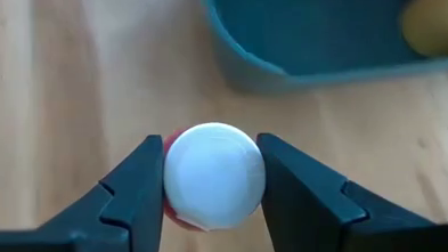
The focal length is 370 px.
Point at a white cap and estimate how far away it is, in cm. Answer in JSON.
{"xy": [214, 163], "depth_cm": 9.4}
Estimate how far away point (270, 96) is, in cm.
22.9
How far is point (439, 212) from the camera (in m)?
0.207
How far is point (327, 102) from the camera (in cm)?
22.9
